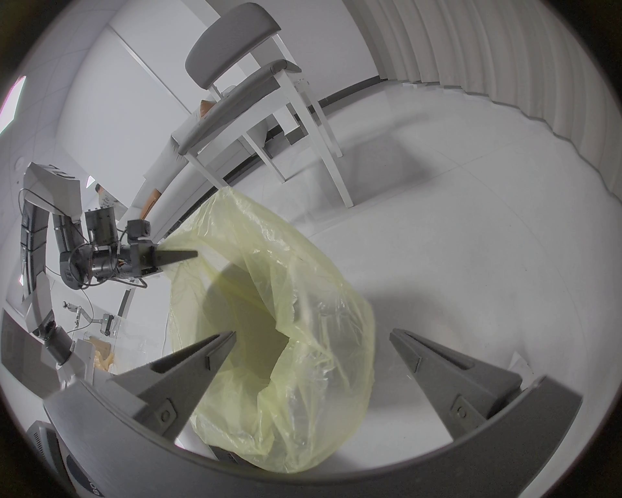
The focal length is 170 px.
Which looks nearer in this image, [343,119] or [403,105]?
[403,105]

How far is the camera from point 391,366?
263mm

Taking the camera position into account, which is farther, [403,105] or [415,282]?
[403,105]

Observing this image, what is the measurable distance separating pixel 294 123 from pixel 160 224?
1.705 metres

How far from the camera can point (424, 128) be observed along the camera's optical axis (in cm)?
56.3

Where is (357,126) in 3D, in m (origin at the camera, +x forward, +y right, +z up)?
(0.848, 0.282, 0.737)

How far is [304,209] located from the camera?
65.2cm

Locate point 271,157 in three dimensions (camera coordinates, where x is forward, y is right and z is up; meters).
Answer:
(1.249, -0.316, 0.748)

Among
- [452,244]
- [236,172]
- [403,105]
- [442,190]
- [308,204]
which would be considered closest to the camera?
[452,244]

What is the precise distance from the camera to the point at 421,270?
0.328 metres

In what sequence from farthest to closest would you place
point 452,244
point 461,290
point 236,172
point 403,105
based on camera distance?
point 236,172
point 403,105
point 452,244
point 461,290

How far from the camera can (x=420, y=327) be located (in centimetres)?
27.4

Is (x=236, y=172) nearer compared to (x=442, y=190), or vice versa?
(x=442, y=190)

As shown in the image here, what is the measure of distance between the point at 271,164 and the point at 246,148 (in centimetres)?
54.7

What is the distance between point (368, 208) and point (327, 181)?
26.5 cm

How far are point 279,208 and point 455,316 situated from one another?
28.87 inches

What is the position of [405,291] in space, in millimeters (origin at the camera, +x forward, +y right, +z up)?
(325, 205, -91)

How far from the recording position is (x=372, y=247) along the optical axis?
42.3cm

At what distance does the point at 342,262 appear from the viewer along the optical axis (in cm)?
44.4

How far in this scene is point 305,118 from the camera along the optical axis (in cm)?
32.2

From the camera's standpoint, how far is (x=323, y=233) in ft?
1.749

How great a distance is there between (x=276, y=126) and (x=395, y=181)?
1756mm

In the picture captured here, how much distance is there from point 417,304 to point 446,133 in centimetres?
70.6
